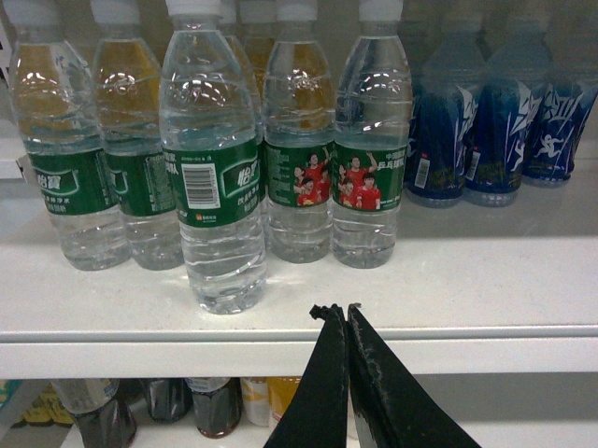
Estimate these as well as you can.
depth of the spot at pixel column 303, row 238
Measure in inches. 14in
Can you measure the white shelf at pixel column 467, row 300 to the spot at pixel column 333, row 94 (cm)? 20cm
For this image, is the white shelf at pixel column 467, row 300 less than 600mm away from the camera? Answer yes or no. yes
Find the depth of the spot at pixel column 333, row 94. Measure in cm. 30cm
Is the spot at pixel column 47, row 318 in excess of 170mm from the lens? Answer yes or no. yes
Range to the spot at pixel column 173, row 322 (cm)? 29cm
